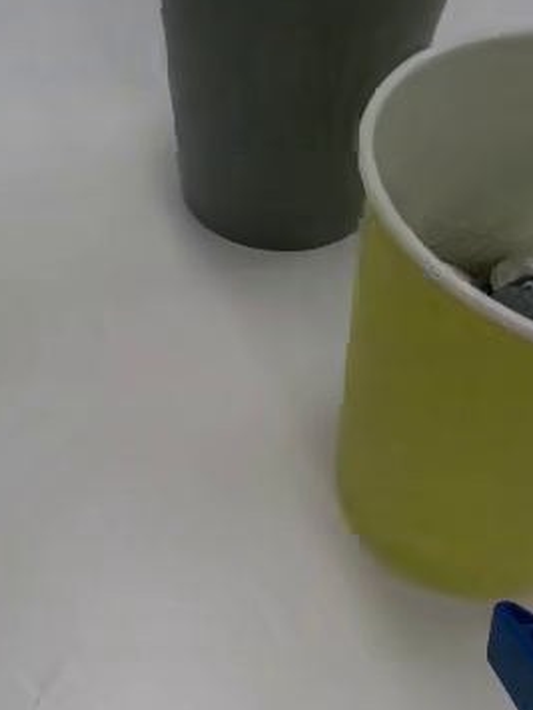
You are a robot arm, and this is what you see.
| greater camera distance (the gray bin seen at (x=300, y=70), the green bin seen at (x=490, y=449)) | the gray bin |
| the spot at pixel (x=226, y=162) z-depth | 55.2 cm |
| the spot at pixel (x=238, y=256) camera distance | 59.1 cm |
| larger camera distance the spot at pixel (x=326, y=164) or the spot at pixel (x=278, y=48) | the spot at pixel (x=326, y=164) |
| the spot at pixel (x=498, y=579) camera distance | 41.0 cm |
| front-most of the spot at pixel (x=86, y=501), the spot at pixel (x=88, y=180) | the spot at pixel (x=86, y=501) |
